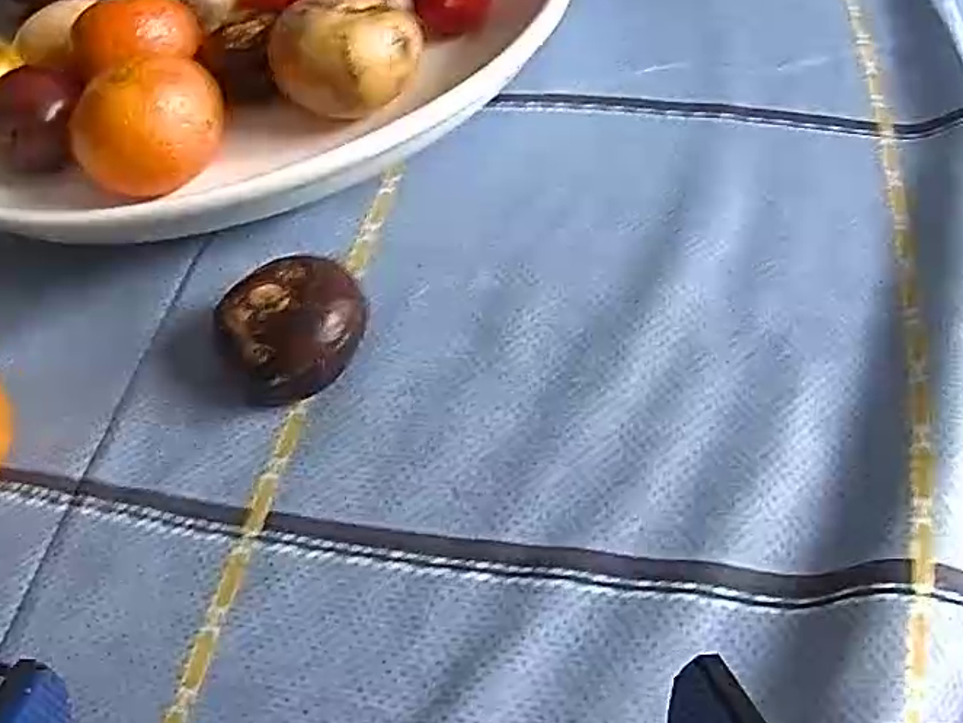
1. Which half, top or bottom, does the dark purple fruit at pixel [291, 323] occupy after the frame is given a three-quarter turn clockwise?
bottom
2. Measured horizontally, which side edge of the photo is a longer distance from the dark purple fruit at pixel [291, 323]: left or right?
right
